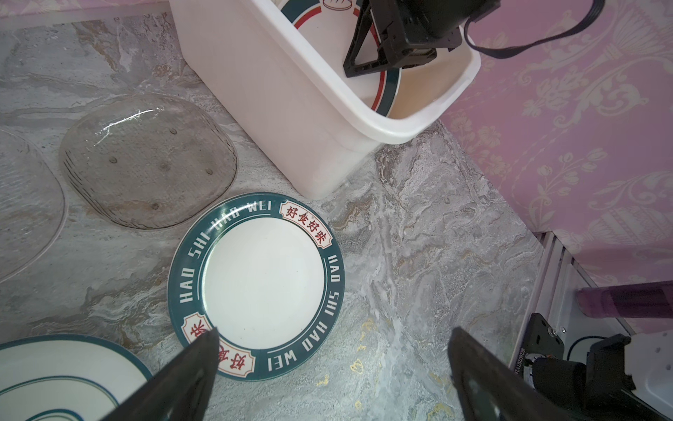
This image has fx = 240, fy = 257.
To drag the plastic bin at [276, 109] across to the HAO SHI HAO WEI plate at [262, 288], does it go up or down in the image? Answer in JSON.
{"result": "down"}
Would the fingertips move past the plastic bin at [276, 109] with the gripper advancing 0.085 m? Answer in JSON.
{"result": false}
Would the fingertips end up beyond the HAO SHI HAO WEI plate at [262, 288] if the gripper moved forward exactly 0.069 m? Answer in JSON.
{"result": false}
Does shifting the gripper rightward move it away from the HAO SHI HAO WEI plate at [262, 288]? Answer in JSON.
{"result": true}
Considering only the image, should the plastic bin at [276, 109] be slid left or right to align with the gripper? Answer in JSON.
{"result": "right"}
